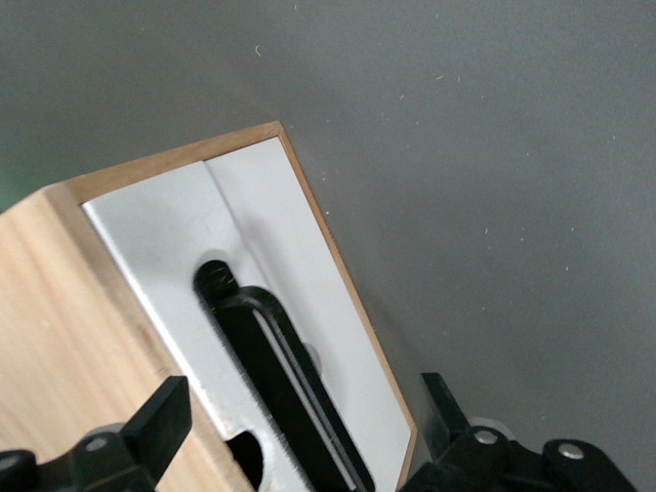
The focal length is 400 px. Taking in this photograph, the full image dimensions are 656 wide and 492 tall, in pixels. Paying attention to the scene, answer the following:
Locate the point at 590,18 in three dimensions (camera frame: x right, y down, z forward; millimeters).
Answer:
(156, -139, 237)

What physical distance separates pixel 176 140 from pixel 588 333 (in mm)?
406

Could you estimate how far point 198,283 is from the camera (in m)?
0.216

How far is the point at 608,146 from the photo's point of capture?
26.0 cm

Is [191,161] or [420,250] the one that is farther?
[420,250]

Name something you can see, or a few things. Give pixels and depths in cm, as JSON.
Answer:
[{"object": "handle", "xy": [282, 373], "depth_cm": 22.6}]

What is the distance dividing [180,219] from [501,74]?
0.746 feet

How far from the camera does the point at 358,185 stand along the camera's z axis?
0.338 metres

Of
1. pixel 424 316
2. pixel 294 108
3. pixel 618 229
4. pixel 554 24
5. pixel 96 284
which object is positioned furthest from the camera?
pixel 424 316

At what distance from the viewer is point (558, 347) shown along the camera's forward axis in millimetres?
331

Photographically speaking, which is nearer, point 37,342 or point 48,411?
point 37,342

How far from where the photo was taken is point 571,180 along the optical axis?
0.277 m

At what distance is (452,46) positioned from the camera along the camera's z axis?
270 millimetres

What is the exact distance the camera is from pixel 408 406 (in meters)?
0.412

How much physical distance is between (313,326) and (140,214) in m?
0.149

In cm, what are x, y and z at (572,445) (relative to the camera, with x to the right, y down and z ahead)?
(6.0, 4.8, 9.7)

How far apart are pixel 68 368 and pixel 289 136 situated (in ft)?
0.767

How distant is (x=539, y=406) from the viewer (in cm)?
36.1
